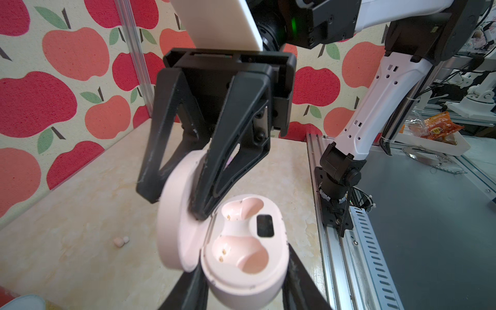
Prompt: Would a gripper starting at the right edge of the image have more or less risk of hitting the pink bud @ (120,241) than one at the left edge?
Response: less

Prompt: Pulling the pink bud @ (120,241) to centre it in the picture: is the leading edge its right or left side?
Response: right

